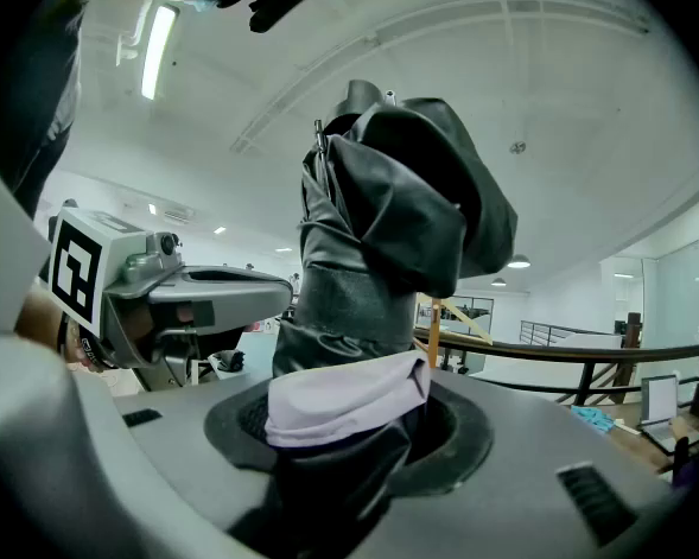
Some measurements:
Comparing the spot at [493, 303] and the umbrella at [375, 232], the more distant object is the spot at [493, 303].
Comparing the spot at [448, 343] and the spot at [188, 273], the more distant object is the spot at [448, 343].
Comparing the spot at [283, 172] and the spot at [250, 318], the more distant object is the spot at [283, 172].
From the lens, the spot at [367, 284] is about 3.4 inches away.
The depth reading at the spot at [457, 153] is 2.8 inches.
